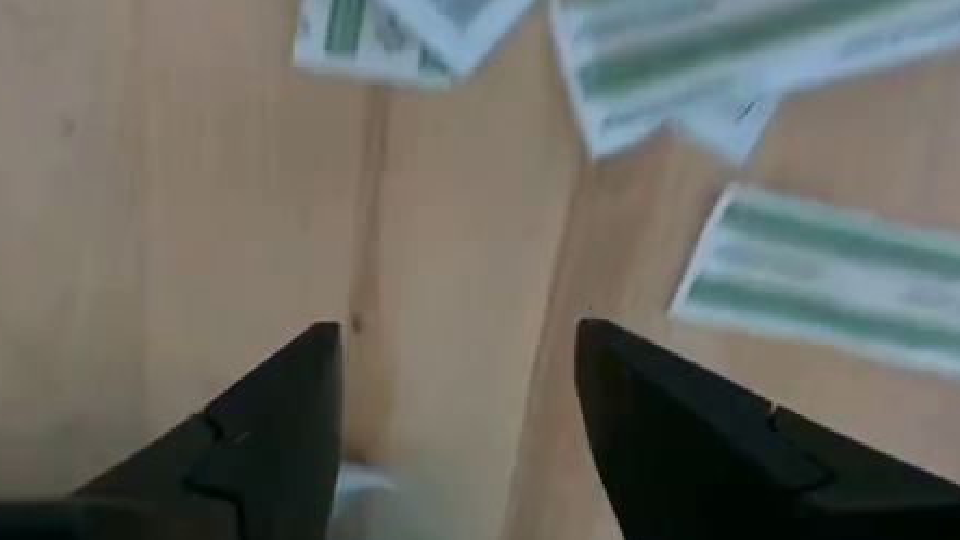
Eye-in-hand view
[request] Estimate the sideways and vertical offset of the green-striped strip at <623, 74> from the gripper's line of sight. Report lengths in centimetres. A rough figure will do. Return JSON. Positive means right and up.
[reply] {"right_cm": 4, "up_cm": 3}
[request] The green-striped strip at <623, 74> is how far from the camera? Report lengths in centimetres. A rough figure will do. Return JSON.
[reply] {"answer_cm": 15}
[request] Which side would I find the white printed packet at <906, 293> on relative to my fingers, left or right? Return JSON.
[reply] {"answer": "right"}
[request] how far do the fingers have to go forward to get to the white printed packet at <906, 293>
Report lengths in centimetres. A rough figure will do. Return JSON.
[reply] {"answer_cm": 6}
